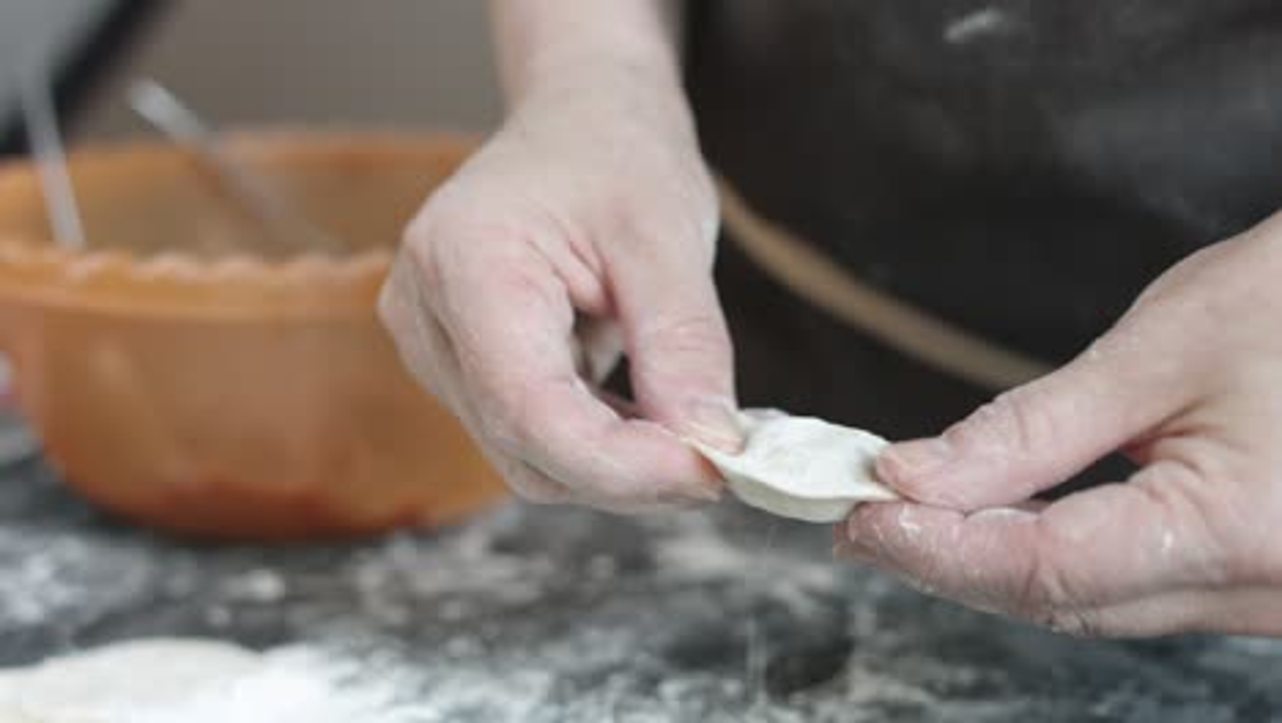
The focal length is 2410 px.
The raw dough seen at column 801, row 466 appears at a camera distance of 57.0 cm.
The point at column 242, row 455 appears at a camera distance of 74.8 cm.
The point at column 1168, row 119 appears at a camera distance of 62.8 cm.
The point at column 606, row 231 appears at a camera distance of 62.0 cm.
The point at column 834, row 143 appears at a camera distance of 70.5 cm.
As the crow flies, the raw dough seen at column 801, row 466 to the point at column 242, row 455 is 24.0 cm.
